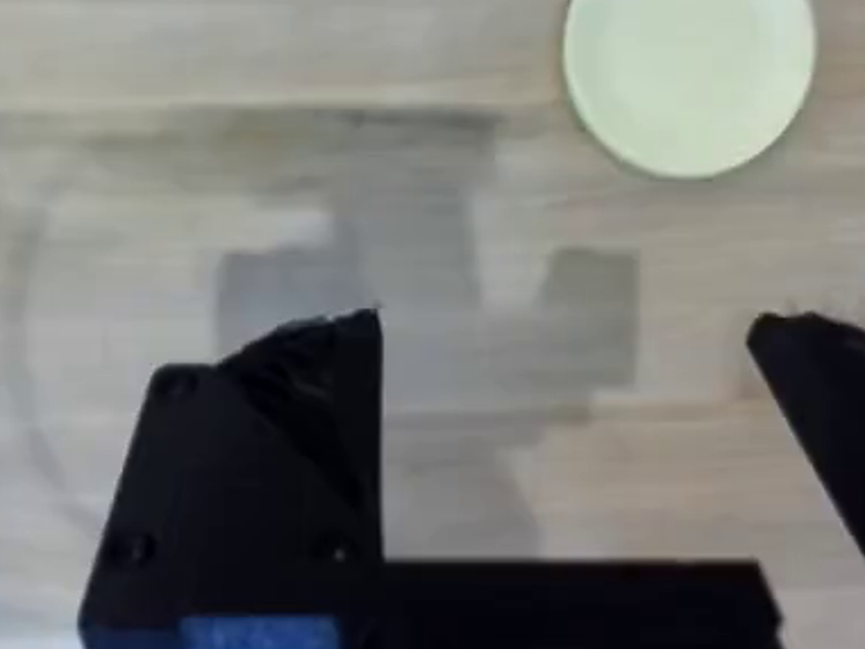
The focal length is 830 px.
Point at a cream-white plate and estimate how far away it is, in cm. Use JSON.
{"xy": [691, 17], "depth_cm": 37.5}
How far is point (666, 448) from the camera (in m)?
0.388
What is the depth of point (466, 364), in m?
0.381
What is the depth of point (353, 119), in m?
0.373
